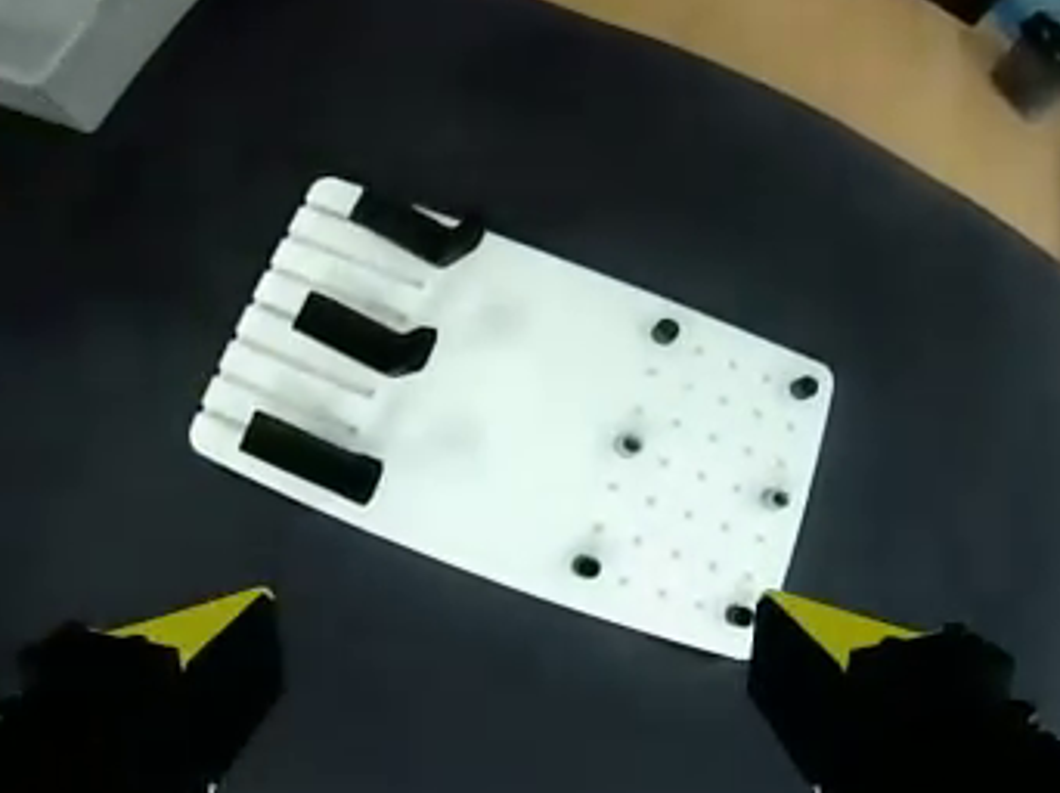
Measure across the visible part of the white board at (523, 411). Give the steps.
Physical size ~ 15.8 cm
Edge pixels: (463, 567), (579, 266)
Size in the image = sqrt((579 - 463)**2 + (567 - 266)**2) = 323 px
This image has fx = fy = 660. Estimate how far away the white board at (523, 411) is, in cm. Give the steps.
Distance from the camera = focal length * physical size / size in the image = 660 * 15.8 / 323 = 32.3 cm
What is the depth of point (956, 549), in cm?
32.0
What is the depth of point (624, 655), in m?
0.289
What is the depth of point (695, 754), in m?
0.279
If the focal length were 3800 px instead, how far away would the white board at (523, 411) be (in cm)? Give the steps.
Distance from the camera = focal length * physical size / size in the image = 3800 * 15.8 / 323 = 185.9 cm
